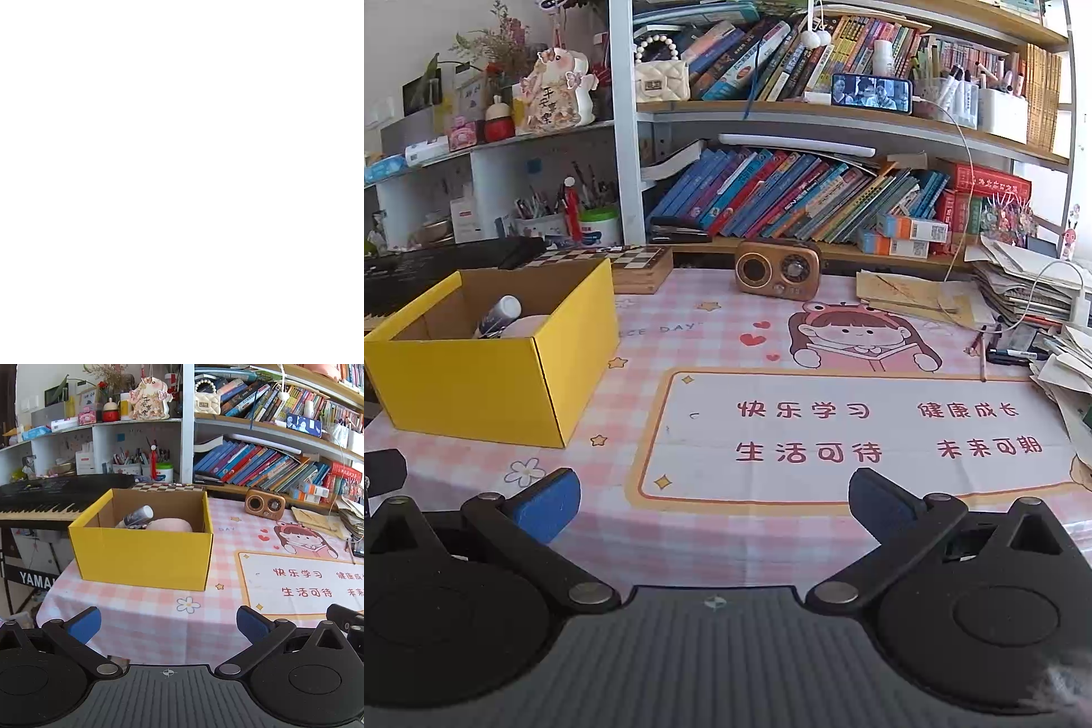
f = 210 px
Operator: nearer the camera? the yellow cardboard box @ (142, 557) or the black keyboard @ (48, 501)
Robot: The yellow cardboard box is nearer.
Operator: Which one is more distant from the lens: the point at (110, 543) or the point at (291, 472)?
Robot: The point at (291, 472) is the more distant one.
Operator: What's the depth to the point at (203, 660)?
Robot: 37.3 cm from the camera.
